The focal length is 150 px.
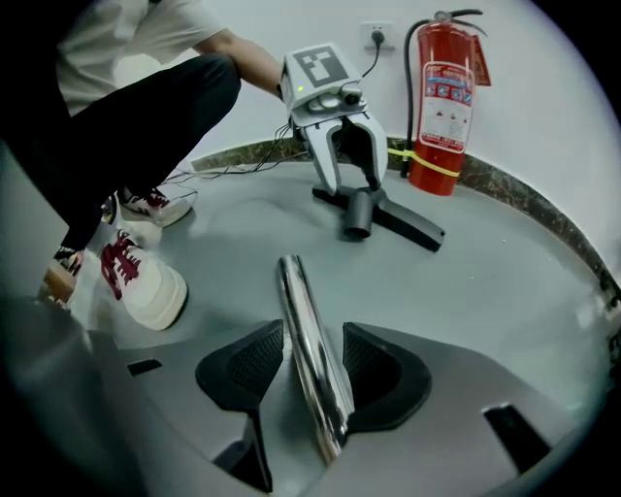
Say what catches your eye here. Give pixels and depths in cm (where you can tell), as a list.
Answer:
- wand (307, 340): 11.0 cm
- shoe (145, 285)

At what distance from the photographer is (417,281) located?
0.536 ft

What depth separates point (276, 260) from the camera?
213mm

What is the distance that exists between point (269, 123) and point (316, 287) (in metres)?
0.654

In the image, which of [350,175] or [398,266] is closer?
[398,266]

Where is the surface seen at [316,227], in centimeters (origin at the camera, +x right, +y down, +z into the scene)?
(0.8, -3.9, 25.2)

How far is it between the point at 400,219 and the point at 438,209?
15.6cm

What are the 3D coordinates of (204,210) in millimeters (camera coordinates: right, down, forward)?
(-317, -117, 366)

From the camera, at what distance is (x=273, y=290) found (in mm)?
180

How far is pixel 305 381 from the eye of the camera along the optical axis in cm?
9.8

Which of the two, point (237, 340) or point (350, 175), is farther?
point (350, 175)

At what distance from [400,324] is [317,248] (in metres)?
0.148

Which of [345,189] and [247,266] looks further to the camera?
[345,189]

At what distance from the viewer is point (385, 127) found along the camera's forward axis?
0.344m

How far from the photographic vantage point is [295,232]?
0.820ft

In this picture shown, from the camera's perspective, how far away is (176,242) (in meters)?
0.281

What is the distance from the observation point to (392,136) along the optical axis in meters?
0.352

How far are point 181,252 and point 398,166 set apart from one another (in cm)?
64.2
